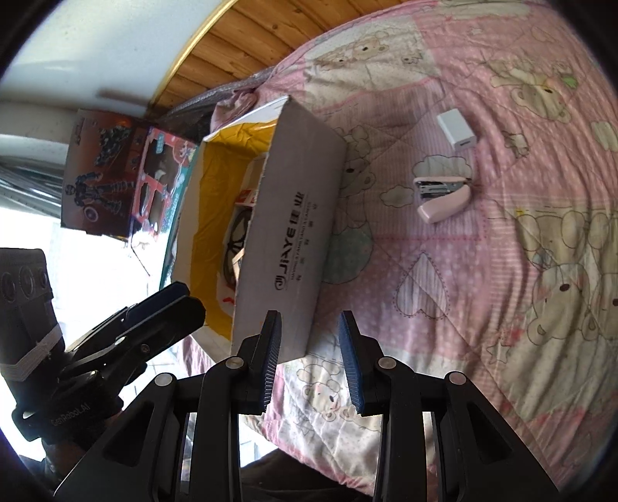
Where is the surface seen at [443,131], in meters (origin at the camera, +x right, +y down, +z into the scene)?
(0.149, -0.135, 0.202)

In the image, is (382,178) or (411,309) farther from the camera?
(382,178)

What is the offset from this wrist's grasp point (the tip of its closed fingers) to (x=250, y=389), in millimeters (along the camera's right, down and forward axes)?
(-20, 8, -60)

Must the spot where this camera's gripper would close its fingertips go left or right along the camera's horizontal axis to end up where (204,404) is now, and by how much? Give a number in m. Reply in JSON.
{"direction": "left", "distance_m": 0.031}

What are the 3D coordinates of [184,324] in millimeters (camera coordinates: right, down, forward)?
(-64, 36, 110)

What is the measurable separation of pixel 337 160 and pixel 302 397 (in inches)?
12.26

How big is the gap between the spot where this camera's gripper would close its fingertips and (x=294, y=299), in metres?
0.13

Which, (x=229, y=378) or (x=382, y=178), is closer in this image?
(x=229, y=378)

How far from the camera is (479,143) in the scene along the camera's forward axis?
0.17 metres

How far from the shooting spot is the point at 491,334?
15.6 cm

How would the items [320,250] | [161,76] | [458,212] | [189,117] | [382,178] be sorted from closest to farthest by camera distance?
1. [458,212]
2. [382,178]
3. [320,250]
4. [161,76]
5. [189,117]

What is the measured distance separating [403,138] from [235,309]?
0.841ft

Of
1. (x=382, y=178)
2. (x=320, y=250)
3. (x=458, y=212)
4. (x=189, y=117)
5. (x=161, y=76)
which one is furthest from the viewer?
(x=189, y=117)

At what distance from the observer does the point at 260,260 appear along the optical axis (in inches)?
8.52

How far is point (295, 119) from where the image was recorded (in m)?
0.21

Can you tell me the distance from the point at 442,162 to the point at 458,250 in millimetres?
93

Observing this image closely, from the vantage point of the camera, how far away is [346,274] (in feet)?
0.87

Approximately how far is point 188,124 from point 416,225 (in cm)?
68.5

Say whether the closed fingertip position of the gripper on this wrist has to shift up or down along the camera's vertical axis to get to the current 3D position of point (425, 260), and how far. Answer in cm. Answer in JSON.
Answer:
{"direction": "up", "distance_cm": 3.3}

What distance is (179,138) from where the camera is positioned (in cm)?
49.3

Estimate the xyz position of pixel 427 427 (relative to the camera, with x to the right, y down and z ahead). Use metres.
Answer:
(0.119, 0.168, 0.165)

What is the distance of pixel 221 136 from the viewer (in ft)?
1.04

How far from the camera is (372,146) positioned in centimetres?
26.3

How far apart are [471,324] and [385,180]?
0.577ft

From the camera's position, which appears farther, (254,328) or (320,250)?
(320,250)

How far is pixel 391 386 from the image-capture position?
66 millimetres

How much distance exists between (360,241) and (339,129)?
16.7 centimetres
